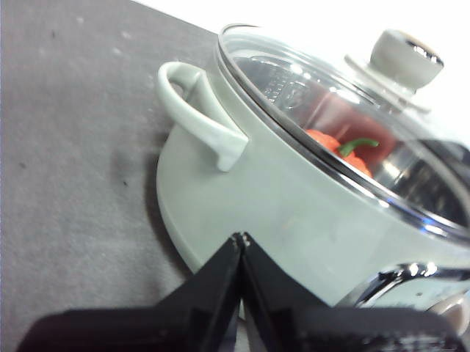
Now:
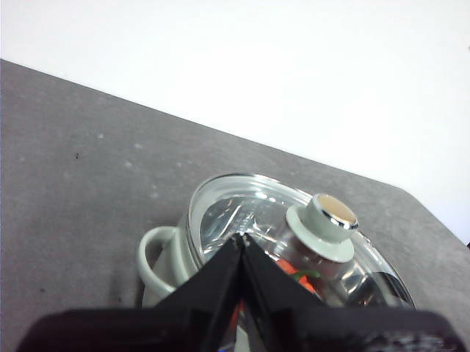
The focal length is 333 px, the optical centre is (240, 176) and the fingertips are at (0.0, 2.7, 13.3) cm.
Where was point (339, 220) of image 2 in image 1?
[426, 50]
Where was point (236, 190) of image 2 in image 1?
[267, 55]
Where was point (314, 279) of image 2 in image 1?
[369, 148]
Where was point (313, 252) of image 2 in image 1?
[384, 99]
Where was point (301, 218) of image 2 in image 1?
[365, 63]
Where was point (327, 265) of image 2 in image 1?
[397, 118]
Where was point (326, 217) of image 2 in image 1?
[409, 46]
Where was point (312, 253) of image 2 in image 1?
[382, 100]
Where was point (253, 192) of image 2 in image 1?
[287, 63]
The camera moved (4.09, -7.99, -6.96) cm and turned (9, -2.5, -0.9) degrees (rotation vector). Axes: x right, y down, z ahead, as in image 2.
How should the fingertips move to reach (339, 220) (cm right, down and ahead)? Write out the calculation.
Same point in image 1: (426, 50)
Lens distortion: small
Corrected for the turn = (426, 50) rotated by (-9, 2.5, 0.9) degrees = (438, 107)
Shift in y = 107 − 220 = -113 px
Pixels from centre = 107 − 176 = -69 px
Depth = (focal length × move down − pixels from centre × move ahead) ÷ shift = (333 × (-7.99) − (-69) × (-6.96)) ÷ (-113) = (-2660.67 − 480.24) ÷ (-113) = -3140.91 ÷ (-113) = 27.8 cm
Right of the camera = (x − centre x) × depth ÷ focal length = (339 − 240) × 27.8 ÷ 333 = 8.3 cm
Down from the camera = (y − centre y) × depth ÷ focal length = (220 − 176) × 27.8 ÷ 333 = 3.7 cm
Offset = (right, down, depth) − fingertips = (8.3, 3.7, 27.8) − (0.0, 2.7, 13.3) = (8.3, 1.0, 14.5) cm
Between the fingers? no
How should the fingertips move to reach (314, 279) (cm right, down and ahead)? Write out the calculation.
Same point in image 1: (369, 148)
Lens distortion: small
Corrected for the turn = (369, 148) rotated by (-9, 2.5, 0.9) degrees = (386, 203)
Shift in y = 203 − 279 = -76 px
Pixels from centre = 203 − 176 = 27 px
Depth = (focal length × move down − pixels from centre × move ahead) ÷ shift = (333 × (-7.99) − 27 × (-6.96)) ÷ (-76) = (-2660.67 − (-187.92)) ÷ (-76) = -2472.75 ÷ (-76) = 32.5 cm
Right of the camera = (x − centre x) × depth ÷ focal length = (314 − 240) × 32.5 ÷ 333 = 7.2 cm
Down from the camera = (y − centre y) × depth ÷ focal length = (279 − 176) × 32.5 ÷ 333 = 10.1 cm
Offset = (right, down, depth) − fingertips = (7.2, 10.1, 32.5) − (0.0, 2.7, 13.3) = (7.2, 7.4, 19.2) cm
Between the fingers? no
